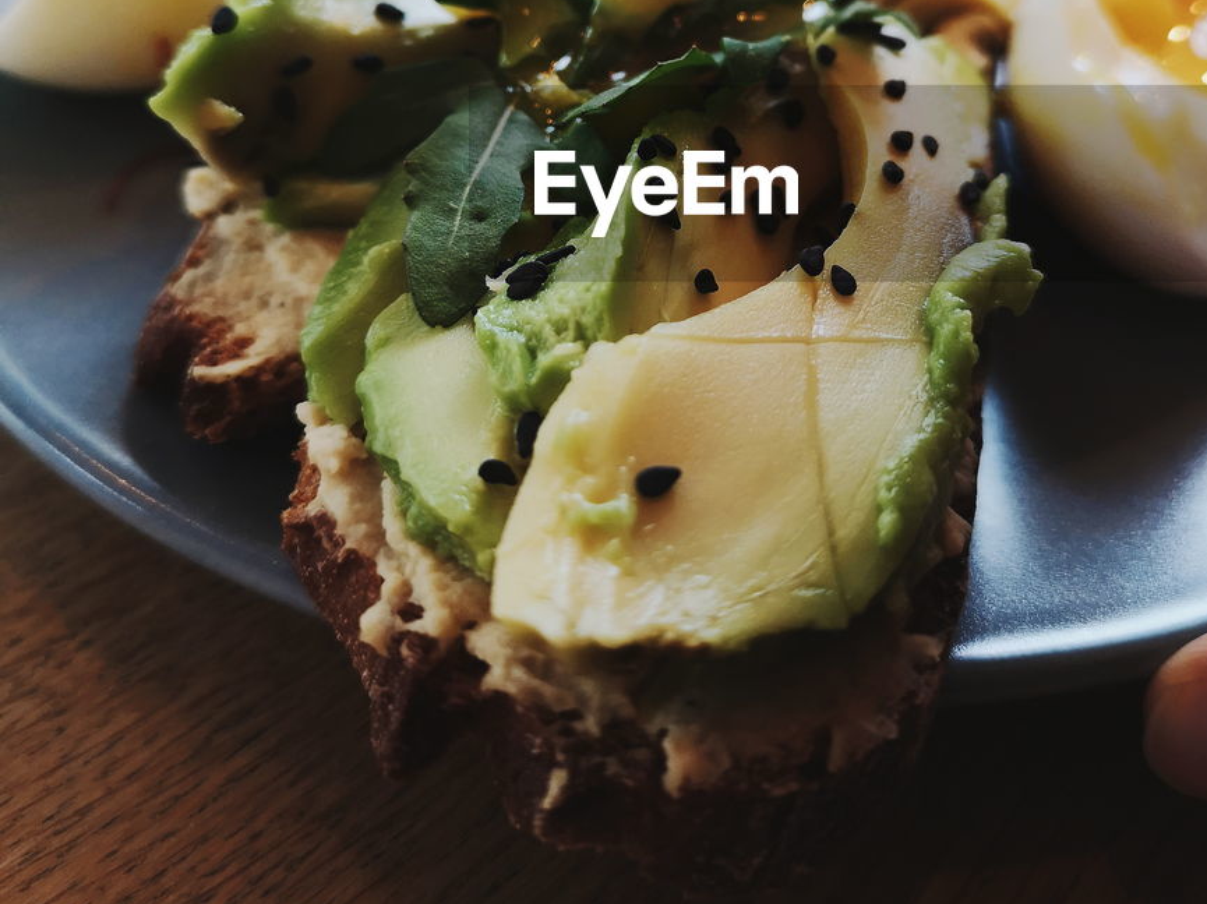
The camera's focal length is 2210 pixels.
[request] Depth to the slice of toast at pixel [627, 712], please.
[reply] 21.2 centimetres
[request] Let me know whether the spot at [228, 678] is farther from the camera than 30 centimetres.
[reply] No
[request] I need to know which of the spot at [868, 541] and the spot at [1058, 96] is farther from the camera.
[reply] The spot at [1058, 96]
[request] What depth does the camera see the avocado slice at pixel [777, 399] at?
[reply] 22.2 centimetres
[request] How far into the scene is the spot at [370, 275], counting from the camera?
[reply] 25.1 centimetres
